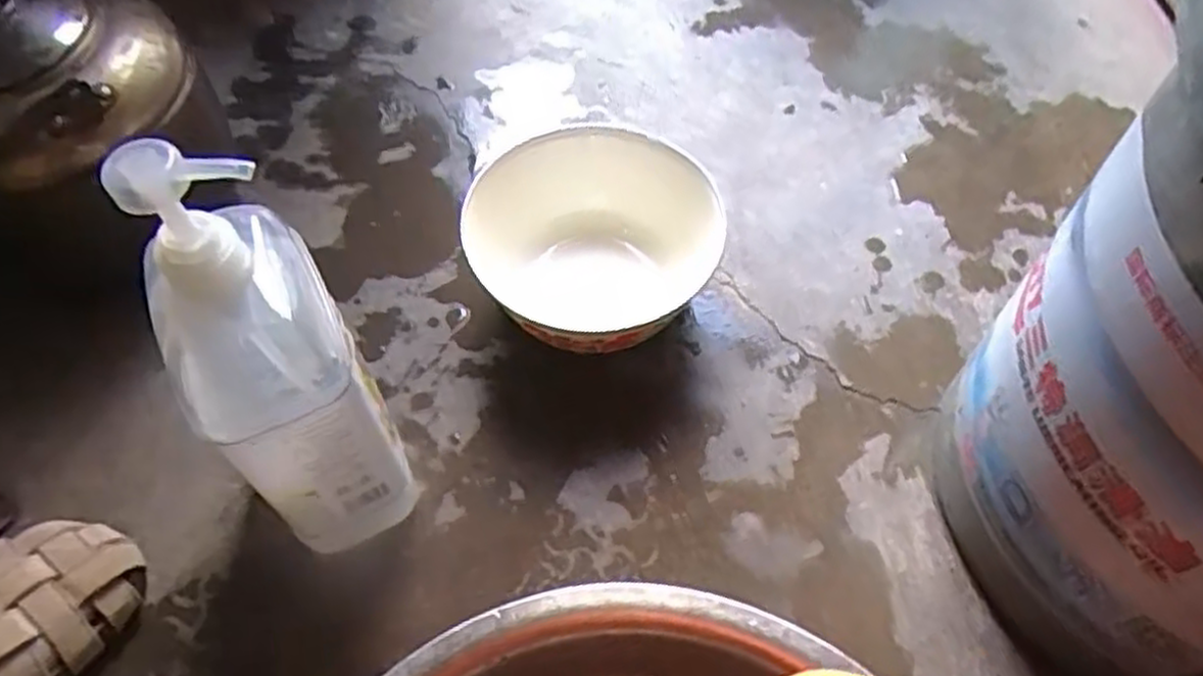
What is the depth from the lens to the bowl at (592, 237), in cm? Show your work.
Edges: (459, 237), (726, 237)
Actual size across the line of sight ≈ 19.3 cm
Size in pixels = 726 - 459 = 267 px
Focal length ≈ 800 px
Depth = focal length * actual size / size in pixels = 800 * 19.3 / 267 = 57.8 cm
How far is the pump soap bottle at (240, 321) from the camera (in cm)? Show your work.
Edges: (150, 138), (354, 546)
Actual size across the line of sight ≈ 24.0 cm
Size in pixels = sqrt((354 - 150)^2 + (546 - 138)^2) = 456 px
Depth = focal length * actual size / size in pixels = 800 * 24.0 / 456 = 42.1 cm
